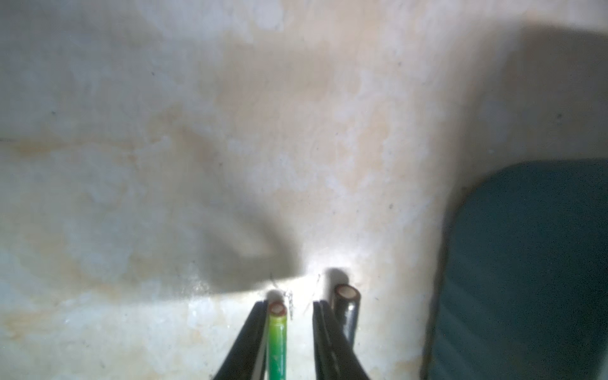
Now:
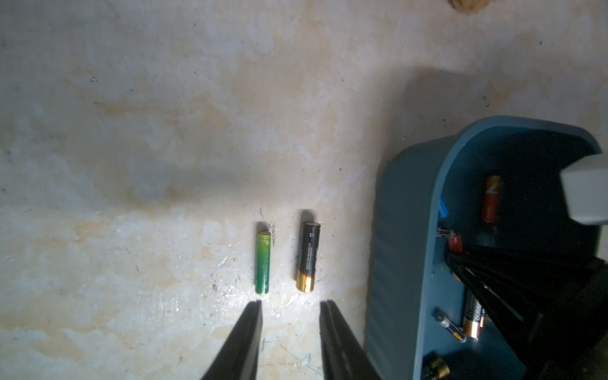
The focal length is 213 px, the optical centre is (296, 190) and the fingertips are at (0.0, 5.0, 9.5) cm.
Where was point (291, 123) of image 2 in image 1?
[314, 143]
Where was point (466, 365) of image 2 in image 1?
out of view
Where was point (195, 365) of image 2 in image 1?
out of view
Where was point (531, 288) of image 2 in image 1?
out of view
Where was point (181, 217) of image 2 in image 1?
[156, 294]
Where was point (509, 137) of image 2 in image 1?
out of view
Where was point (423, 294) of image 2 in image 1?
out of view
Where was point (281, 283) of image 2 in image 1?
[302, 366]
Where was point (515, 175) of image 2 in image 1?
out of view
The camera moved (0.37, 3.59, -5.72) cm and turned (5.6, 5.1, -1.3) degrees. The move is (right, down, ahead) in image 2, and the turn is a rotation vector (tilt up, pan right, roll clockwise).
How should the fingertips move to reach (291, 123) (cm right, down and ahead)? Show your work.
Match in image 1: (314, 143)
Lens distortion: small
Without the rotation = (314, 143) rotated by (-5.6, -5.1, 1.3) degrees = (296, 165)
Disparity in y = 165 - 123 = 42 px
Pixels from centre = 165 - 190 = -25 px
Depth = (focal length × move down - pixels from centre × move ahead) / disparity = (213 × 3.59 - (-25) × (-5.72)) / 42 = (764.67 - 143) / 42 = 621.67 / 42 = 14.8 cm
Right of the camera ≈ -0.3 cm
Down from the camera ≈ -4.4 cm
From the fingertips = (right, down, depth) - fingertips = (-0.3, -4.4, 14.8) - (0.0, 5.0, 9.5) = (-0.3, -9.4, 5.3) cm
Between the fingers? no
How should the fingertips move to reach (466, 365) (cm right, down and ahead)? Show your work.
Match in image 1: out of view, so can't triangulate
Depth by eye ≈ 21.3 cm
Right of the camera ≈ 17.2 cm
Down from the camera ≈ 16.4 cm
From the fingertips = (right, down, depth) - fingertips = (17.2, 16.4, 21.3) - (0.0, 5.0, 9.5) = (17.2, 11.4, 11.8) cm
Between the fingers? no
